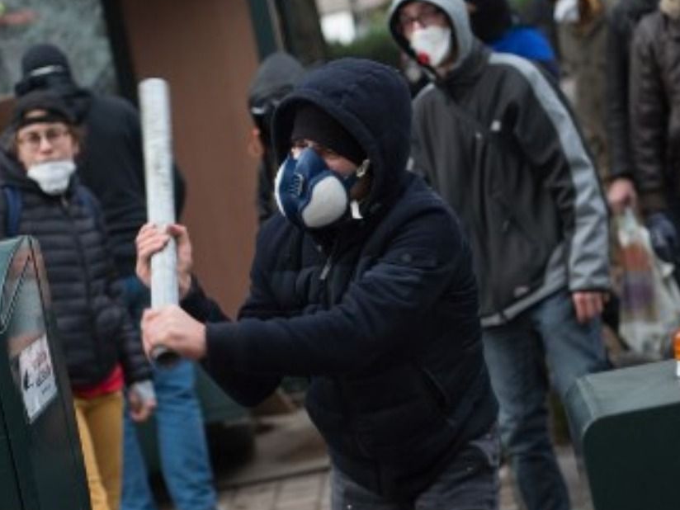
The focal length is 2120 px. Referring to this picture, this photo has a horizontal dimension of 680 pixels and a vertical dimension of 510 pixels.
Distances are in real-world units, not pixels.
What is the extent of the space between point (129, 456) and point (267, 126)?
1407mm

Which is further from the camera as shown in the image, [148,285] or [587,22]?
[587,22]

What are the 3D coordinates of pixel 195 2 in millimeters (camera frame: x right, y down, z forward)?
(-688, -1204, 10105)

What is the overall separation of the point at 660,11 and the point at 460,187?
110 cm

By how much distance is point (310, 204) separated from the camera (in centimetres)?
457

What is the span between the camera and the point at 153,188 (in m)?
4.42

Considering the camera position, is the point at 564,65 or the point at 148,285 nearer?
the point at 148,285

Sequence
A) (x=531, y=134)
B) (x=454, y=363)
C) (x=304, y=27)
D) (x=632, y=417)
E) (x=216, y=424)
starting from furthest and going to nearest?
(x=304, y=27) > (x=216, y=424) > (x=531, y=134) > (x=454, y=363) > (x=632, y=417)

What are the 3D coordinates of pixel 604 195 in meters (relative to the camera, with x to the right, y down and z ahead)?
(0.84, -0.19, 6.73)

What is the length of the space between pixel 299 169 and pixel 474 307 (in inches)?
22.6

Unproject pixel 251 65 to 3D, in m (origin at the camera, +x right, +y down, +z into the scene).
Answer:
(-0.42, -0.90, 10.03)

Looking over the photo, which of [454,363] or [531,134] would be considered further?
[531,134]

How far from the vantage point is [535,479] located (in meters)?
6.78

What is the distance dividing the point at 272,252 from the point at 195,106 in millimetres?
5283

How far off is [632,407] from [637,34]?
372 cm

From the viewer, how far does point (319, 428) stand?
490 cm

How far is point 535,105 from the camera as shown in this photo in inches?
262

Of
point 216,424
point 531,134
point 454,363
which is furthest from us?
point 216,424

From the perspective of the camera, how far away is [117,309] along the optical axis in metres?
6.96

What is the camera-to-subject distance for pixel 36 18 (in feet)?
33.9

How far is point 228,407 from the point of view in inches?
366

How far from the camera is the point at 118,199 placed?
8.37 m

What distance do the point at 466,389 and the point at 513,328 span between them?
2.00 metres
